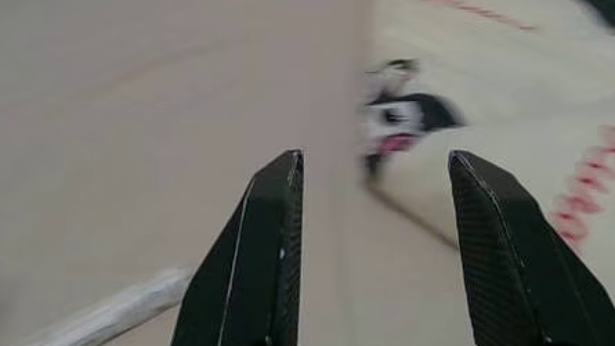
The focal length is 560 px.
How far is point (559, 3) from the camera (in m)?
0.683
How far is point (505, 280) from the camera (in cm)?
7.9
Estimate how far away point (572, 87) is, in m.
0.558
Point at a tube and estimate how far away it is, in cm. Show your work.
Position in the image: (98, 325)
Endpoints: (88, 312), (105, 344)
Apparent span = √((105 − 88)² + (344 − 312)²) = 36 px
Actual span ≈ 2.7 cm
Depth = focal length × actual span / apparent span = 560 × 2.7 / 36 = 42.0 cm
